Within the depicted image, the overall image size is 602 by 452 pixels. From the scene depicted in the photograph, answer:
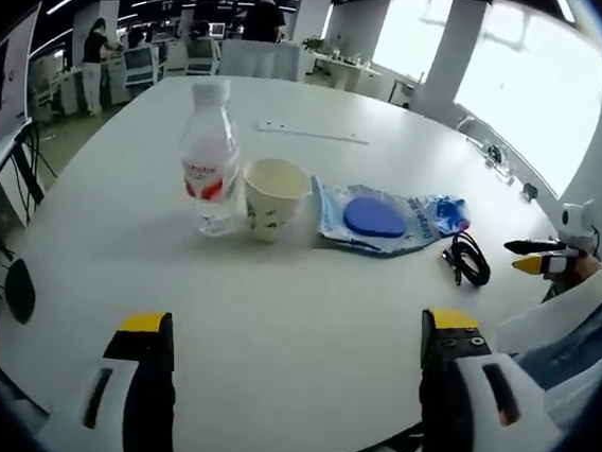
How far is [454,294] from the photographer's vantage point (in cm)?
27.3

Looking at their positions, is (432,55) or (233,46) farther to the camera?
(432,55)

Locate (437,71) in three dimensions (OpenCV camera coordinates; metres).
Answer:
(1.847, -2.033, 2.035)

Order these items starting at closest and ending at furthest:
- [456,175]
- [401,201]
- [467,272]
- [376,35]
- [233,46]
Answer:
[467,272] → [401,201] → [456,175] → [233,46] → [376,35]

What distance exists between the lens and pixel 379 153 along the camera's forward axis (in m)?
0.522

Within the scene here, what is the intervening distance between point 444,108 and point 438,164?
225.1cm

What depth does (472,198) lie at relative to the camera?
0.507m

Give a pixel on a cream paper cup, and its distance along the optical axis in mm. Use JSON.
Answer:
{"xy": [275, 198], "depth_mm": 213}

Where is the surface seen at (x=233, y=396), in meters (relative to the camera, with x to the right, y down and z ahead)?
(-0.059, 0.153, 0.150)

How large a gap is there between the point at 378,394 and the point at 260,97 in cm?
78.9

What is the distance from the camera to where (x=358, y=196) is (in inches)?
13.98

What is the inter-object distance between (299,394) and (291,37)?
5.470 m

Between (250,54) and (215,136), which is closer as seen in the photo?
(215,136)

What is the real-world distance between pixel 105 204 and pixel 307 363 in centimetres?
35.2

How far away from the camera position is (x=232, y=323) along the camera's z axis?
19.8 centimetres

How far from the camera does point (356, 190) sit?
362 millimetres

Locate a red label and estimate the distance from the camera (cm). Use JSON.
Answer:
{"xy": [208, 191], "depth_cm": 20.2}

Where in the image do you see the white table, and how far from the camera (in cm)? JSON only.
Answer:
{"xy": [301, 314], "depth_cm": 22.0}

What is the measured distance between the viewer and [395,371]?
18.9 cm

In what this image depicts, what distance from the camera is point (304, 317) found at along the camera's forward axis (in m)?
0.218
